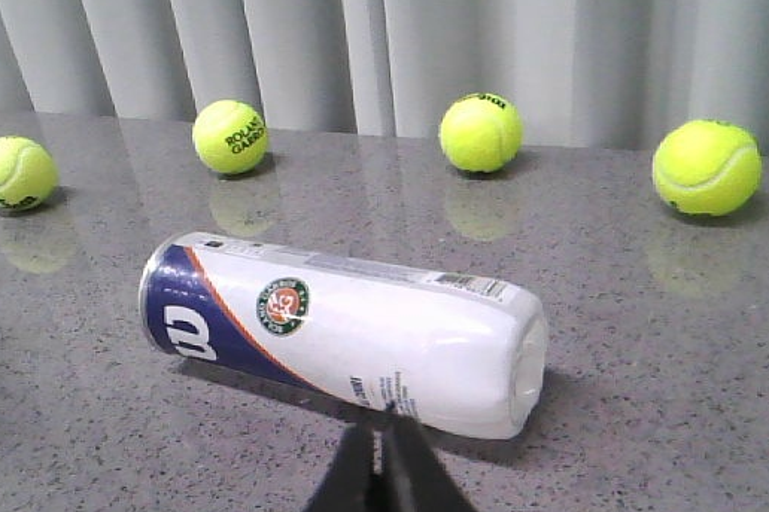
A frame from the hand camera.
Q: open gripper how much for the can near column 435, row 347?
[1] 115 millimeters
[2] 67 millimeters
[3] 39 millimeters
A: 2
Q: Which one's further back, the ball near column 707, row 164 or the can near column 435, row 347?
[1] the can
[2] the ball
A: 2
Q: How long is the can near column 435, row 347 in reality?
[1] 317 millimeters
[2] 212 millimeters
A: 2
